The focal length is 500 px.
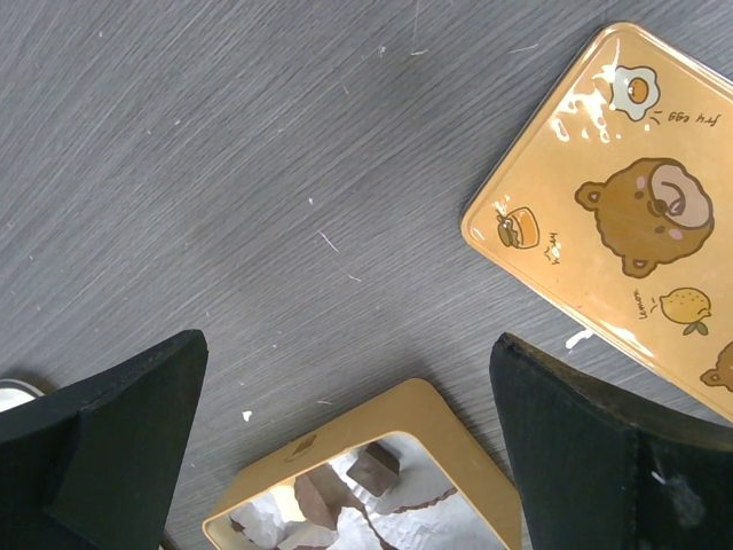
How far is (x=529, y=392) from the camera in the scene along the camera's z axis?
11.6cm

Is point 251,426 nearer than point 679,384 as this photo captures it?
No

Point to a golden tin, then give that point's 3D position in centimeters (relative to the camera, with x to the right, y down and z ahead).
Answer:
(425, 406), at (3.4, 7.6, 28.5)

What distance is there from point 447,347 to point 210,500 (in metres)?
0.25

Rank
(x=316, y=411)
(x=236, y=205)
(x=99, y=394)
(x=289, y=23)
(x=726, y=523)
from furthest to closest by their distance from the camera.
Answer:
(x=316, y=411), (x=236, y=205), (x=289, y=23), (x=99, y=394), (x=726, y=523)

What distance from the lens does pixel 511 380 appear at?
0.424 ft

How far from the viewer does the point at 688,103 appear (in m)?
0.20

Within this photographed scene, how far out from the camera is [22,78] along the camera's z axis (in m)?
0.30

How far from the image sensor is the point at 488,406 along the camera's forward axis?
29.9 centimetres

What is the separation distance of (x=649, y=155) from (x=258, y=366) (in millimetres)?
257

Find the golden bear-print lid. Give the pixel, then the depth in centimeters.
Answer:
(676, 229), 22.5 centimeters

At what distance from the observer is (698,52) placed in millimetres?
209

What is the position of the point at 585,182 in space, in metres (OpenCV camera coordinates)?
(0.100, -0.042, 0.228)

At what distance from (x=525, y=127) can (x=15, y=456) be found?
0.22 m

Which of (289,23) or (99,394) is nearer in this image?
(99,394)

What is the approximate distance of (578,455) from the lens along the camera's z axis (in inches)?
3.58

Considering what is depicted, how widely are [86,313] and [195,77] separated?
20.1cm

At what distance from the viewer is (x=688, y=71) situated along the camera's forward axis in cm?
20.1

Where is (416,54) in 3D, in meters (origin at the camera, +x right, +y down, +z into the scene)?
(0.024, -0.105, 0.238)
